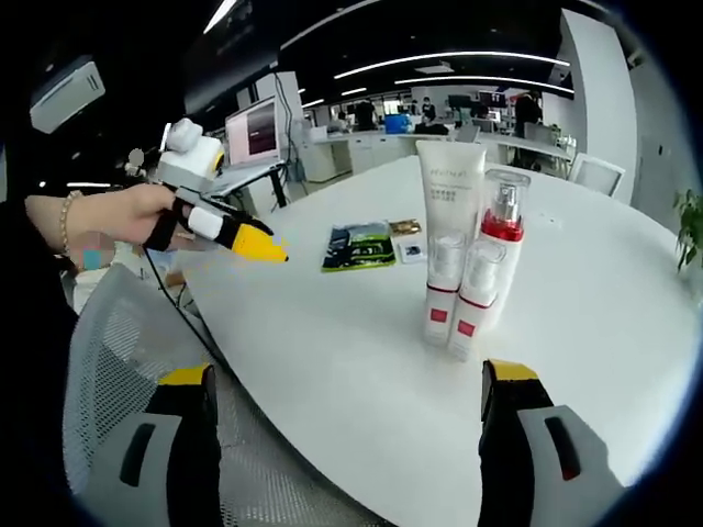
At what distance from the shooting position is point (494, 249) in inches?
5.52

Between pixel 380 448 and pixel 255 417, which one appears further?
pixel 255 417

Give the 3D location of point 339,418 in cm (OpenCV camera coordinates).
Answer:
(-0.7, 13.8, 17.5)

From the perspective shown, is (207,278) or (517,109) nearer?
(207,278)

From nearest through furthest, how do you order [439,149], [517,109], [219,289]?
[439,149] < [219,289] < [517,109]

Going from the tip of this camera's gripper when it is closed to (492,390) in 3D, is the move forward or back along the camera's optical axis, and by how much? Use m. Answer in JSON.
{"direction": "back", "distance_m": 0.059}

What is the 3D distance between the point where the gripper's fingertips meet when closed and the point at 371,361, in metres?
0.104

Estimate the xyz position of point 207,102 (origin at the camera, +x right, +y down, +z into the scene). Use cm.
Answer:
(-53.7, -61.7, 60.3)

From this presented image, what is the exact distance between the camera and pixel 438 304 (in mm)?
183

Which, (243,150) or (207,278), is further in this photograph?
(243,150)

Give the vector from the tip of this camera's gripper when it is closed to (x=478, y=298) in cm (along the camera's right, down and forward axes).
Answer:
(8.4, -3.1, 2.2)

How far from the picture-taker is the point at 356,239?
0.430 meters

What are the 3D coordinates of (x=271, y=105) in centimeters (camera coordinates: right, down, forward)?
(-25.0, -52.1, 60.6)

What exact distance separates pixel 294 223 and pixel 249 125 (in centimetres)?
48.5

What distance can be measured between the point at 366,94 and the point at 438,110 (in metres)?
1.715

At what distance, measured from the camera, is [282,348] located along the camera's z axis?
0.832 ft

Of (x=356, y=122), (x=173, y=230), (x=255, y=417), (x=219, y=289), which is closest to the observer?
(x=255, y=417)

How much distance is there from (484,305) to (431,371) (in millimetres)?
90

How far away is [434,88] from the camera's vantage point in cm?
386.9

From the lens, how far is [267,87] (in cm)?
315.6

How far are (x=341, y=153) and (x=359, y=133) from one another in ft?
1.656

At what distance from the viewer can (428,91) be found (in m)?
3.977

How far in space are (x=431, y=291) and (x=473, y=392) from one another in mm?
108

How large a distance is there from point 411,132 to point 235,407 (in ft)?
9.510

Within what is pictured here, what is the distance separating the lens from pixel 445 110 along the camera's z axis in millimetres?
4036

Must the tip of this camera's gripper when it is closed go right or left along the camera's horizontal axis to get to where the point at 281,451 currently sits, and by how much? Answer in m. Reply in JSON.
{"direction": "left", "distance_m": 0.072}

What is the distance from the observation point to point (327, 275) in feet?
1.183
